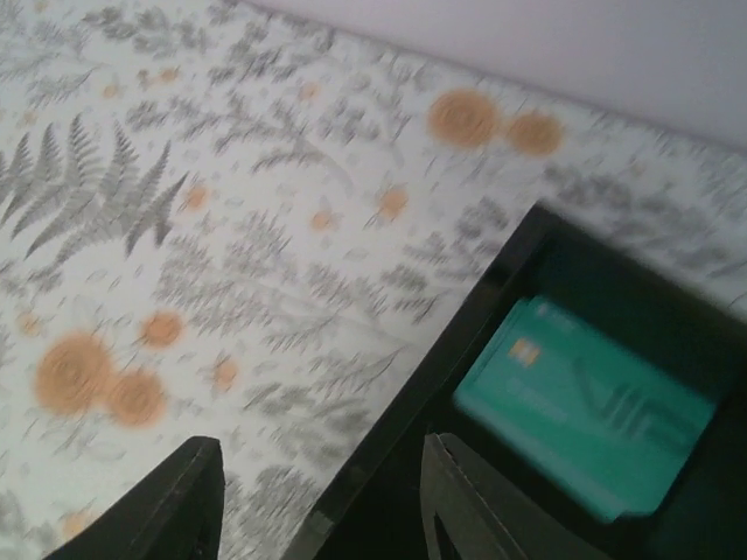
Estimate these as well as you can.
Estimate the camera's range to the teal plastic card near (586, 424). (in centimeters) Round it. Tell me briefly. Roughly 22 centimeters.
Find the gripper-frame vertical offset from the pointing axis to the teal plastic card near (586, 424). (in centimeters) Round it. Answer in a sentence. The gripper should go 8 centimeters down.
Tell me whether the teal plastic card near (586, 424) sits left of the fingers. no
